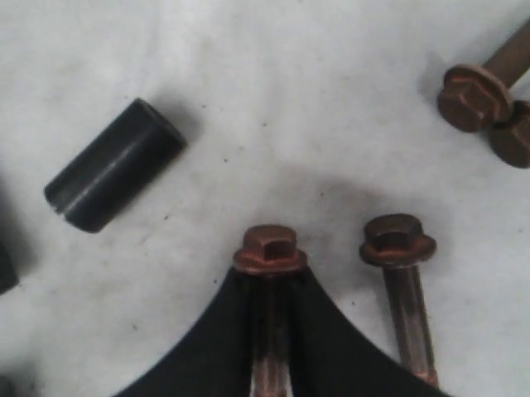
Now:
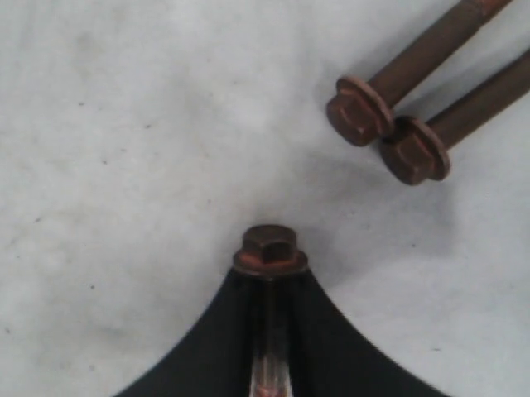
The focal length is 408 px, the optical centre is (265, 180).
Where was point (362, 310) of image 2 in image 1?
[473, 298]
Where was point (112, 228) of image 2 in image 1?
[232, 223]
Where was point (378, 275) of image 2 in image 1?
[489, 262]
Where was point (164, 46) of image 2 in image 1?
[279, 47]
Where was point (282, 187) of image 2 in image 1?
[392, 177]
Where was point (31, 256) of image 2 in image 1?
[159, 253]
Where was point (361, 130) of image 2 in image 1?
[481, 114]
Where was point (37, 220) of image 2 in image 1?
[165, 218]
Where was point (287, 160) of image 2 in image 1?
[396, 150]
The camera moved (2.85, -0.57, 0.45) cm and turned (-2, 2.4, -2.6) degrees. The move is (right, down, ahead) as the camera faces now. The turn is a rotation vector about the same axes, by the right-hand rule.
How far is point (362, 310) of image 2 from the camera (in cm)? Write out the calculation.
Match in image 1: (473, 298)
Lens distortion: small
Corrected for the turn = (473, 298) rotated by (2, -2.4, 2.6) degrees = (445, 289)
Shift in x = 445 - 362 = 83 px
Pixels from centre = 445 - 265 = 180 px
Depth = (focal length * move right - pixels from centre * move ahead) / shift = (408 * 2.85 - 180 * 0.45) / 83 = (1162.8 - 81) / 83 = 1081.8 / 83 = 13.0 cm
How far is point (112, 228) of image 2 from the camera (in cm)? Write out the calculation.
Match in image 1: (232, 223)
Lens distortion: small
Corrected for the turn = (232, 223) rotated by (2, -2.4, 2.6) degrees = (213, 207)
Shift in x = 213 - 112 = 101 px
Pixels from centre = 213 - 265 = -52 px
Depth = (focal length * move right - pixels from centre * move ahead) / shift = (408 * 2.85 - (-52) * 0.45) / 101 = (1162.8 - (-23.4)) / 101 = 1186.2 / 101 = 11.7 cm
